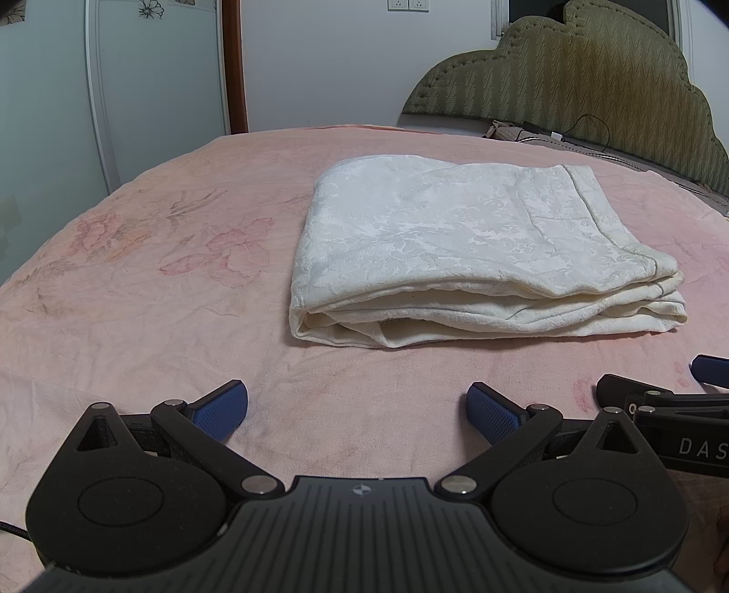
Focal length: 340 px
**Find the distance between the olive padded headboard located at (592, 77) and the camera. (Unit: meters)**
roughly 0.98 meters

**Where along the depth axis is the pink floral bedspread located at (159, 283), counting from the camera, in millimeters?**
roughly 211 millimeters

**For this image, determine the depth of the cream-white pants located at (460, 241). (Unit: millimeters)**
roughly 196 millimeters

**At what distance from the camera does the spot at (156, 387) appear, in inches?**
roughly 6 inches

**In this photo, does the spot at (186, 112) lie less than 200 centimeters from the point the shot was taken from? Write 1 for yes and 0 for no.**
1

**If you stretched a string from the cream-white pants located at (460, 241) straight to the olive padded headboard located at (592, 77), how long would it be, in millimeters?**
roughly 1547 millimeters

